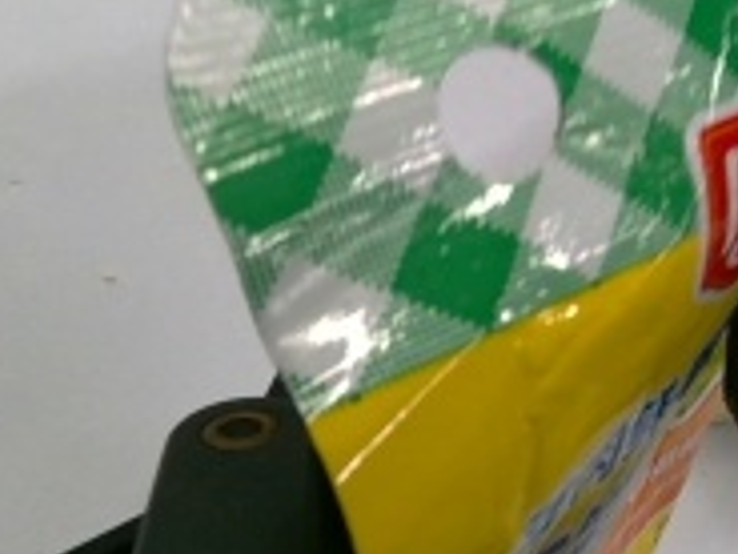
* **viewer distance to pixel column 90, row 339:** 23 cm
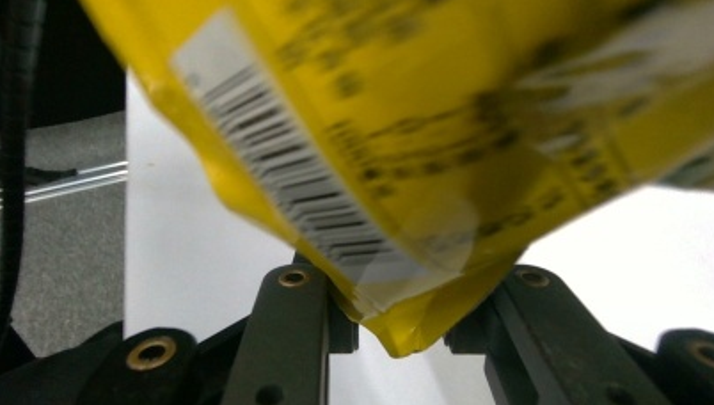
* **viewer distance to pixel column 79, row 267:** 91 cm
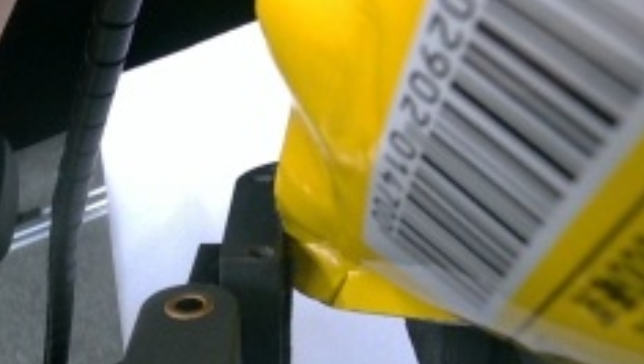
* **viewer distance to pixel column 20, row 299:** 111 cm
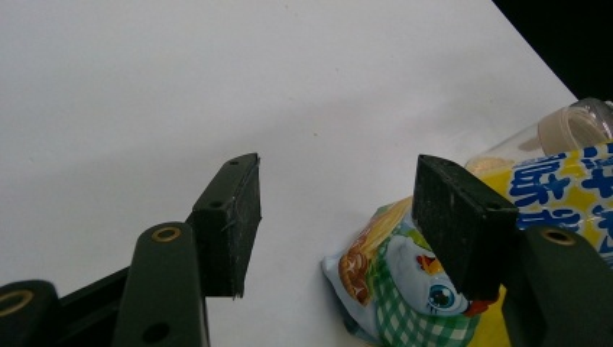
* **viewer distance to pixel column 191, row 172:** 20 cm
